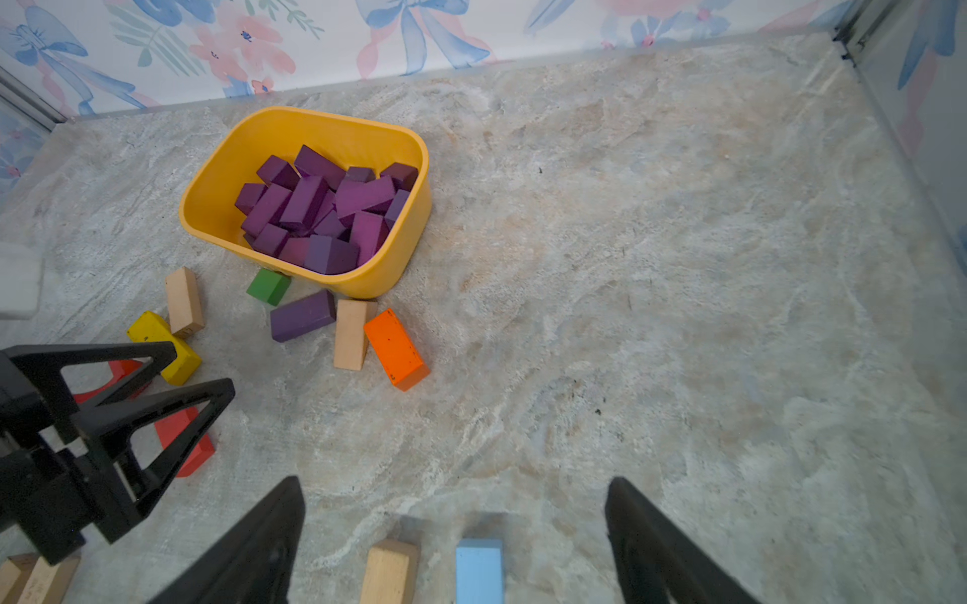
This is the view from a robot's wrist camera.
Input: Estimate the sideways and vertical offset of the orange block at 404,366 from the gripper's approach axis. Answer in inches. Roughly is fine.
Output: 2 inches left, 4 inches down
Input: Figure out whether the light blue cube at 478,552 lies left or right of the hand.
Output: right
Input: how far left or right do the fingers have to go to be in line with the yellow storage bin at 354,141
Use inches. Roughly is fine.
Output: 5 inches left
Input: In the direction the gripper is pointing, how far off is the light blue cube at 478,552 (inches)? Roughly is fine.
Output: 3 inches
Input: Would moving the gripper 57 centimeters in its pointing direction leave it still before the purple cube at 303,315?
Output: no
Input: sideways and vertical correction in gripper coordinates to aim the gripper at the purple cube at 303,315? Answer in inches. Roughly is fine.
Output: 6 inches left, 3 inches down
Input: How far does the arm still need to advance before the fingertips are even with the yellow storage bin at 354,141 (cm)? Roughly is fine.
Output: 34 centimeters
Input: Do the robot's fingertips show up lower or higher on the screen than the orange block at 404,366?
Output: lower
